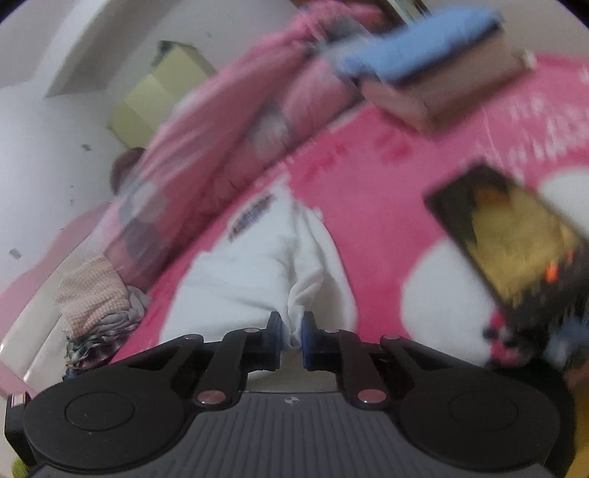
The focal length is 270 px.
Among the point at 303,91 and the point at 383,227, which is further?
the point at 303,91

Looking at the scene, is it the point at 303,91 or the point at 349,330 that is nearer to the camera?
the point at 349,330

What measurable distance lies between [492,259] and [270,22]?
275.3cm

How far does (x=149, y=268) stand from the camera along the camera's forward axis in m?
0.819

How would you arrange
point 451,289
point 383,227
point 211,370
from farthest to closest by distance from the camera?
1. point 383,227
2. point 451,289
3. point 211,370

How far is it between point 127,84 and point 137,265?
2456 mm

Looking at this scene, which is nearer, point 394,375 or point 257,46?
point 394,375

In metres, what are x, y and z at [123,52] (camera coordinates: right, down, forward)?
(-1.697, -2.020, 1.807)

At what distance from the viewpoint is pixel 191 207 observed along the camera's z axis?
79.1cm

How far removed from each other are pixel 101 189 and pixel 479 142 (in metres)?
2.265

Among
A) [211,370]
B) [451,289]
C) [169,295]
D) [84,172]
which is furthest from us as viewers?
[84,172]

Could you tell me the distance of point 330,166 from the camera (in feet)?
1.575

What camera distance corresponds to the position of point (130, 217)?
2.399ft

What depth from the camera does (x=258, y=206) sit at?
0.614m

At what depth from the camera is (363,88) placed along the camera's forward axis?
0.453 m

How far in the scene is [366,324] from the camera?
178mm

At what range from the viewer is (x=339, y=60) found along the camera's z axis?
2.038 ft

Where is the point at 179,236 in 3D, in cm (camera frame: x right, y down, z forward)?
(-36.3, -5.3, 83.7)

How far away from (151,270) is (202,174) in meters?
0.369

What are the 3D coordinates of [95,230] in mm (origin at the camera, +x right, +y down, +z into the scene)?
(-747, -85, 846)

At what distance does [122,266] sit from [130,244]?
0.094 m

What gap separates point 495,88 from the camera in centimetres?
24.8

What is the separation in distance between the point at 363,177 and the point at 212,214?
1.958 ft
